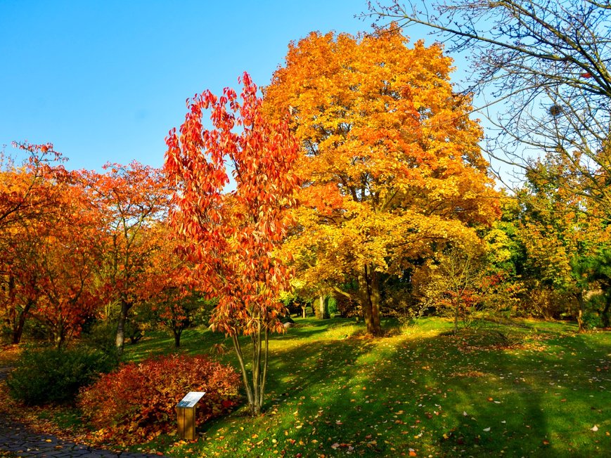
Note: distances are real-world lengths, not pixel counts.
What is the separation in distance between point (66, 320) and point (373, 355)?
10.6 metres

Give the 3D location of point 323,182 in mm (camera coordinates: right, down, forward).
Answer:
(802, -2052, 17705)

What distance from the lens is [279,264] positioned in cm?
810

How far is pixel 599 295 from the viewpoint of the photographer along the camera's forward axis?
1954 centimetres

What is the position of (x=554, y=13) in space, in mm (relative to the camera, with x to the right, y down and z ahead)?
(2887, -2500, 4694)

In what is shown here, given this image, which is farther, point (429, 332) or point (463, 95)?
point (429, 332)

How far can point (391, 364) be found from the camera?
12.6 meters

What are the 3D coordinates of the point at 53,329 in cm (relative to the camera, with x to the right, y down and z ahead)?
(-879, 352, 1410)

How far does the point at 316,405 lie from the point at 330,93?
12038 millimetres

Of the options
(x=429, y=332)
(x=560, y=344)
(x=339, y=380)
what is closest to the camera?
(x=339, y=380)

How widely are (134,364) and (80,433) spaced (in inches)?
73.1

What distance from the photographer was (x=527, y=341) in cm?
1507

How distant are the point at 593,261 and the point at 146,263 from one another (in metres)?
20.7

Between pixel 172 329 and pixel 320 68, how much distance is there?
15889mm

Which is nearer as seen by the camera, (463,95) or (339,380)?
(463,95)

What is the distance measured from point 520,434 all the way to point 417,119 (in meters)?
12.2

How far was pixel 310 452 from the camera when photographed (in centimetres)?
690

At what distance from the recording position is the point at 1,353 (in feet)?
75.9

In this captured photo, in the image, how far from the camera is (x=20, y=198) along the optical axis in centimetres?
929

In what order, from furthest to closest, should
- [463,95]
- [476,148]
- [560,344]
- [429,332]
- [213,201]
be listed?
1. [429,332]
2. [560,344]
3. [213,201]
4. [476,148]
5. [463,95]

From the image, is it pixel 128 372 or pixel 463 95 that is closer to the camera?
pixel 463 95

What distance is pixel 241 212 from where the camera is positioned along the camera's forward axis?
29.6ft

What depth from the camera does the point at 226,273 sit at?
8.49 m
